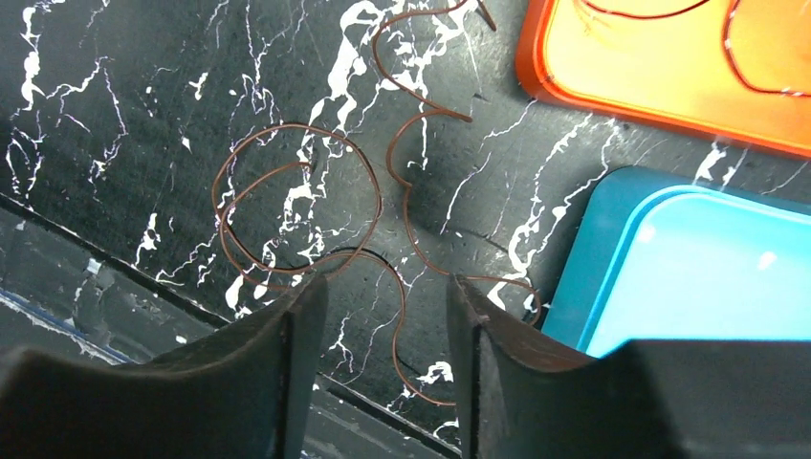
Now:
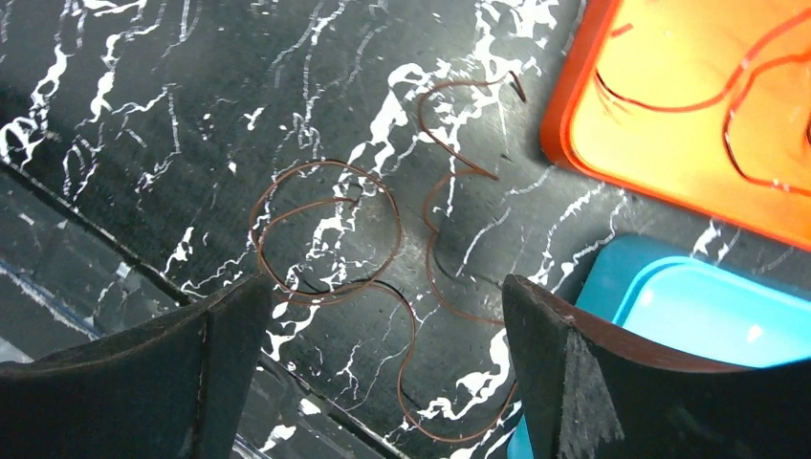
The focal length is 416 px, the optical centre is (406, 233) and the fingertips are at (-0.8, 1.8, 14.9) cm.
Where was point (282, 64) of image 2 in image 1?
[220, 20]
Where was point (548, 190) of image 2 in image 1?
[530, 128]
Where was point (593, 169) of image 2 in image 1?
[576, 96]
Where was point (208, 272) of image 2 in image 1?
[180, 258]
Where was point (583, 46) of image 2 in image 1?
out of view
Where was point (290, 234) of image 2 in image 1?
[259, 209]
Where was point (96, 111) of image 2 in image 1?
[28, 97]
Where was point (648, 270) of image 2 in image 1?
[646, 203]
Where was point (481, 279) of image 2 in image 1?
[468, 234]
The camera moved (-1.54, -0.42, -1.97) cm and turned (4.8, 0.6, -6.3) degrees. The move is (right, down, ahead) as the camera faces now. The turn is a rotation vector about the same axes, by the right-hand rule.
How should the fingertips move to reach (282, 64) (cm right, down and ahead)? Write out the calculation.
In image 1: (220, 20)
Lens distortion: small
With the camera's turn undone = (220, 20) rotated by (-4.8, -0.6, 6.3) degrees = (244, 43)
Parallax in x = 244 − 282 = -38 px
Pixels from centre = 244 − 406 = -162 px
Depth = (focal length × move right − pixels from centre × move ahead) / parallax = (416 × (-1.54) − (-162) × (-1.97)) / (-38) = (-640.64 − 319.14) / (-38) = -959.78 / (-38) = 25.3 cm
Right of the camera = (x − centre x) × depth / focal length = (282 − 406) × 25.3 / 416 = -7.5 cm
Down from the camera = (y − centre y) × depth / focal length = (64 − 233) × 25.3 / 416 = -10.3 cm
From the fingertips = (right, down, depth) − fingertips = (-7.5, -10.3, 25.3) − (-0.8, 1.8, 14.9) = (-6.7, -12.1, 10.4) cm
Is that point where the fingertips would close? no
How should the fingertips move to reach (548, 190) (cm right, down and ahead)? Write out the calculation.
In image 1: (530, 128)
Lens distortion: small
With the camera's turn undone = (530, 128) rotated by (-4.8, -0.6, 6.3) degrees = (532, 178)
Parallax in x = 532 − 548 = -16 px
Pixels from centre = 532 − 406 = 126 px
Depth = (focal length × move right − pixels from centre × move ahead) / parallax = (416 × (-1.54) − 126 × (-1.97)) / (-16) = (-640.64 − (-248.22)) / (-16) = -392.42 / (-16) = 24.5 cm
Right of the camera = (x − centre x) × depth / focal length = (548 − 406) × 24.5 / 416 = 8.4 cm
Down from the camera = (y − centre y) × depth / focal length = (190 − 233) × 24.5 / 416 = -2.5 cm
From the fingertips = (right, down, depth) − fingertips = (8.4, -2.5, 24.5) − (-0.8, 1.8, 14.9) = (9.2, -4.3, 9.6) cm
Is that point where the fingertips would close? no
